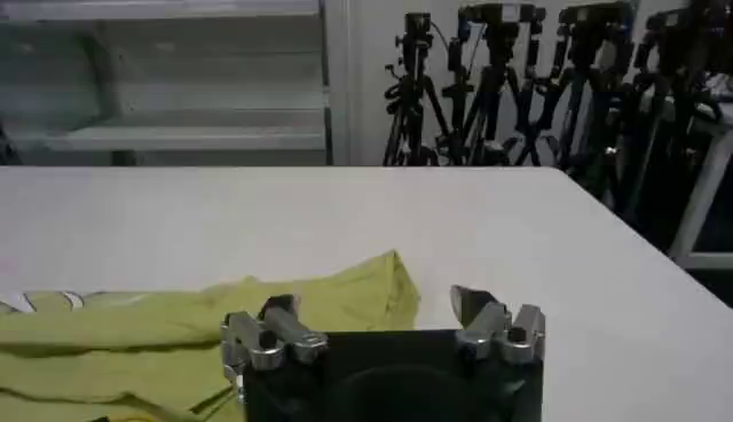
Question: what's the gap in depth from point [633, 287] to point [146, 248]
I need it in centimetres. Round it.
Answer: Something like 8 cm.

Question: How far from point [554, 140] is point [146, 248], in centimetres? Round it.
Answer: It's about 136 cm.

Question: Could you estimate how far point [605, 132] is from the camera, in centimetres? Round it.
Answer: Roughly 113 cm.

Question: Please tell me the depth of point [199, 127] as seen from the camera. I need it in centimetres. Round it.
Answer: Its depth is about 124 cm.

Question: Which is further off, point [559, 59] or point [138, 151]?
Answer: My answer is point [138, 151].

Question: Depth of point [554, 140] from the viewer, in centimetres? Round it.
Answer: I'd estimate 138 cm.

